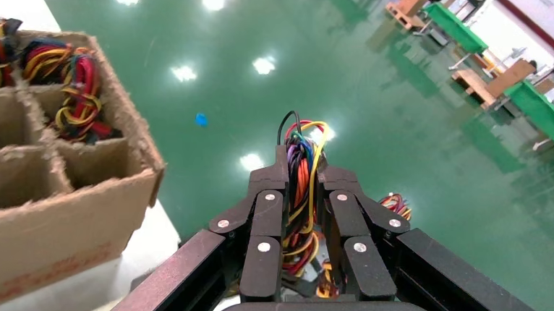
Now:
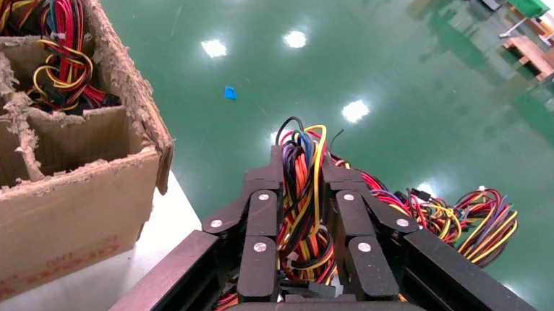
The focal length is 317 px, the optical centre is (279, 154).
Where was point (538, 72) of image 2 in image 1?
[482, 101]
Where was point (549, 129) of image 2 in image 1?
[493, 151]
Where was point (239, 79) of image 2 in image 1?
[211, 106]
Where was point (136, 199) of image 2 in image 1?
[132, 210]
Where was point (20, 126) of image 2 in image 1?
[51, 154]
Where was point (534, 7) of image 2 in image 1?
[475, 45]
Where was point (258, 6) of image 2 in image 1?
[229, 38]
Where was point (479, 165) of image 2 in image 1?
[432, 185]
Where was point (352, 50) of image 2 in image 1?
[317, 79]
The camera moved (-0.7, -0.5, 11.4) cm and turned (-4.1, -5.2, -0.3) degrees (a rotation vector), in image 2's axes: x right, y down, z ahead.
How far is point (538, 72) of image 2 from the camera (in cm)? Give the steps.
Same point in image 1: (482, 101)
Lens distortion: small
Corrected for the turn = (482, 101) rotated by (4.1, 5.2, 0.3) degrees = (529, 74)
Disparity in x = 529 - 538 = -9 px, too small to triangulate
Depth by eye ~ 368.5 cm
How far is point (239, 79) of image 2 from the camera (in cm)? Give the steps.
Same point in image 1: (211, 106)
Lens distortion: small
Corrected for the turn = (211, 106) rotated by (4.1, 5.2, 0.3) degrees = (240, 83)
Disparity in y = 83 - 79 = 4 px, too small to triangulate
Depth by eye ~ 176.5 cm
